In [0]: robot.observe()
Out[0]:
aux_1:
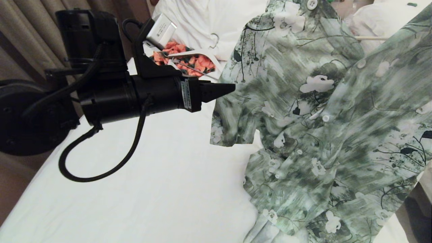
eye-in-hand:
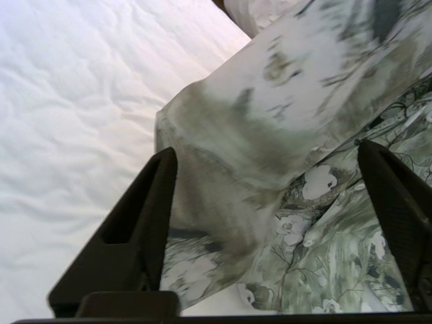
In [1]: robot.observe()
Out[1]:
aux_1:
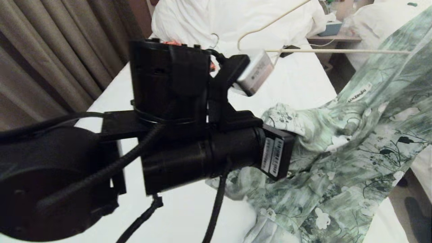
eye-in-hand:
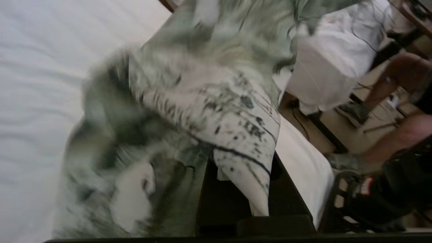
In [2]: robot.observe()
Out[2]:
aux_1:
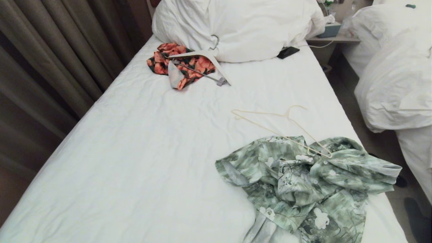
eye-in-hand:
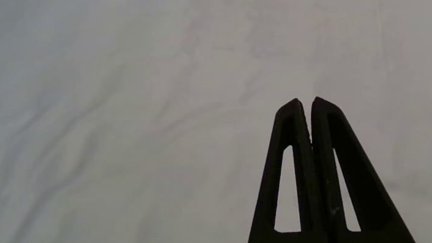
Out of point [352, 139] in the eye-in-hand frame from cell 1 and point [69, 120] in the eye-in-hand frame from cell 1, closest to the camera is point [69, 120] in the eye-in-hand frame from cell 1.
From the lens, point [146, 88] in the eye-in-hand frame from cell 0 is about fifty-five centimetres away.
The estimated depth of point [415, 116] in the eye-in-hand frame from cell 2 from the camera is thirty-three centimetres.
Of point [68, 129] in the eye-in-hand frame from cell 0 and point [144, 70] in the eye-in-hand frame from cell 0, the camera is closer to point [68, 129] in the eye-in-hand frame from cell 0.
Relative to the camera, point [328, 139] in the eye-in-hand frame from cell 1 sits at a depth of one hundred fifty-two centimetres.
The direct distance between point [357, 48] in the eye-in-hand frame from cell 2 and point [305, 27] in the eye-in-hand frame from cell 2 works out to six centimetres.
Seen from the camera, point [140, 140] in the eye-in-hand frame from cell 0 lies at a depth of forty-nine centimetres.
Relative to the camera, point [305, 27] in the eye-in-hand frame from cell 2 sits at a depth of forty centimetres.
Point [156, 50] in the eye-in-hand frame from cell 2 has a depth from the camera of forty-one centimetres.
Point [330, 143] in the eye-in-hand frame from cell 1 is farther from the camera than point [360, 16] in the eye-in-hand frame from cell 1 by fifty centimetres.
